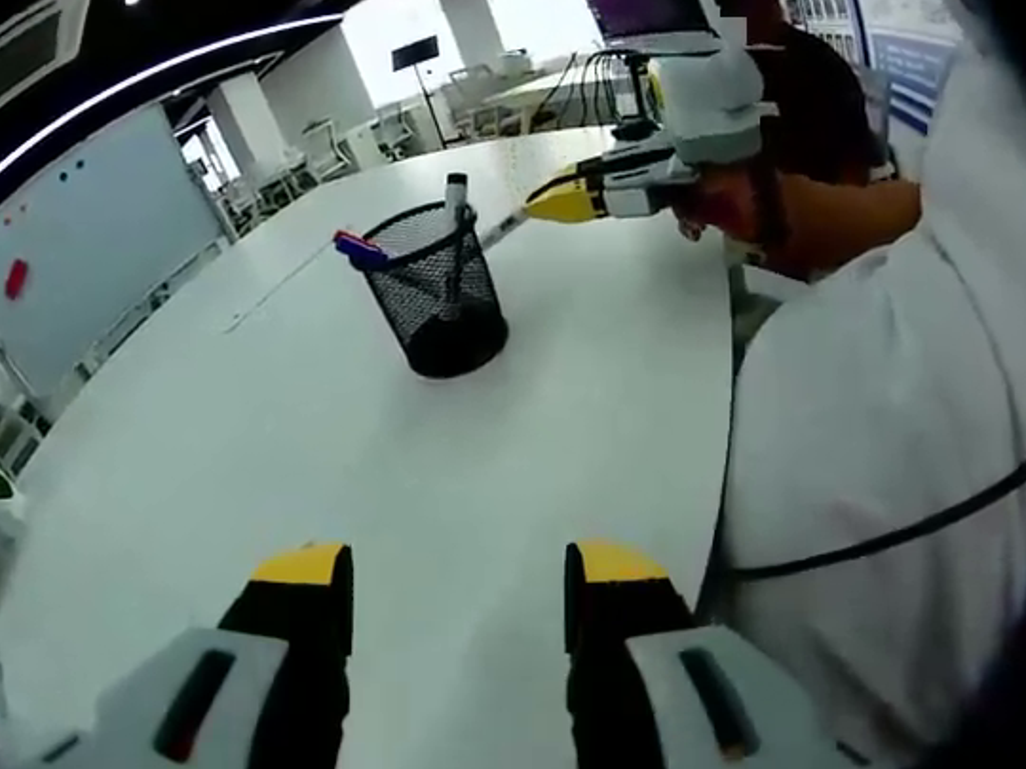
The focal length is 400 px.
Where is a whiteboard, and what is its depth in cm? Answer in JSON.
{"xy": [122, 234], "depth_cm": 89.4}
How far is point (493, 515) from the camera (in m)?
0.193
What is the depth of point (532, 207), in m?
0.282
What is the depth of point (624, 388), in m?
0.225
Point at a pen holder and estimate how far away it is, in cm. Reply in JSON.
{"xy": [434, 289], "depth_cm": 24.2}
